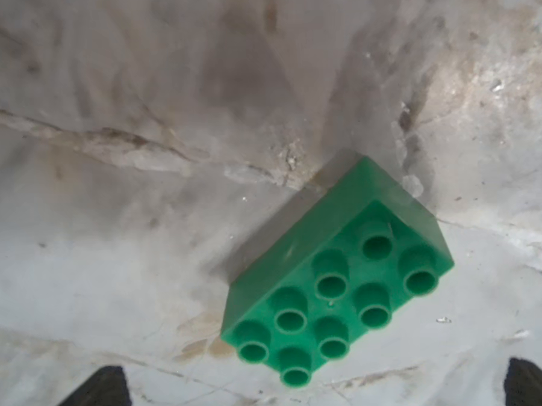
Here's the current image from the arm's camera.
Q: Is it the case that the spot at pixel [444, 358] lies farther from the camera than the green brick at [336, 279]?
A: Yes.
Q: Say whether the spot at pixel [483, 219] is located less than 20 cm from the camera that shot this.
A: Yes.
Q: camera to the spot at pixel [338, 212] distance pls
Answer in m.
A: Approximately 0.109 m.
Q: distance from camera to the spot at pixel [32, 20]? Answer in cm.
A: Approximately 9.9 cm.
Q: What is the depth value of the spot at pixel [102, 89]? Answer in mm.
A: Approximately 107 mm.
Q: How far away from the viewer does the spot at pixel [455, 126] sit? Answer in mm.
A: Approximately 104 mm.
